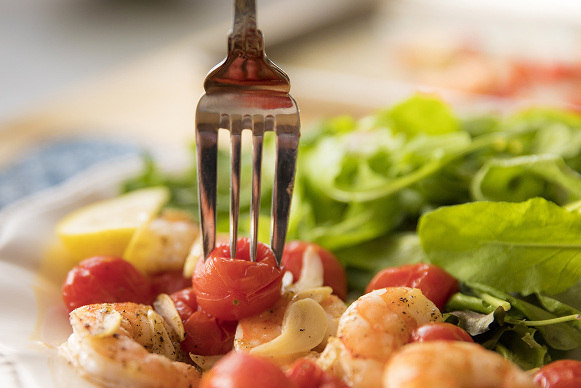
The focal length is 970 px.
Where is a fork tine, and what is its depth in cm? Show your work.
Position in the image: (283, 185)
Endpoints: (277, 264), (289, 125)
Apparent span = √((289 − 277)² + (264 − 125)²) = 140 px
Actual span ≈ 3.8 cm
Depth = focal length × actual span ÷ apparent span = 970 × 3.8 ÷ 140 = 26.3 cm
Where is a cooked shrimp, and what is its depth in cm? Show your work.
Position in the image: (129, 351)
Endpoints: (70, 323), (197, 384)
Apparent span = √((197 − 70)² + (384 − 323)²) = 141 px
Actual span ≈ 3.5 cm
Depth = focal length × actual span ÷ apparent span = 970 × 3.5 ÷ 141 = 24.1 cm
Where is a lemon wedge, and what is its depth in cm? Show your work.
Position in the image: (109, 222)
Endpoints: (63, 244), (168, 193)
Apparent span = √((168 − 63)² + (244 − 193)²) = 117 px
Actual span ≈ 4.0 cm
Depth = focal length × actual span ÷ apparent span = 970 × 4.0 ÷ 117 = 33.2 cm
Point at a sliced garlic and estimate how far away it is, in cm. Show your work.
Position in the image: (297, 330)
Endpoints: (265, 355), (323, 309)
Apparent span = √((323 − 265)² + (355 − 309)²) = 74 px
Actual span ≈ 2.0 cm
Depth = focal length × actual span ÷ apparent span = 970 × 2.0 ÷ 74 = 26.2 cm
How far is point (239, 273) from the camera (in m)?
0.264
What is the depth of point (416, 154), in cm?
34.2
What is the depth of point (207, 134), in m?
0.263
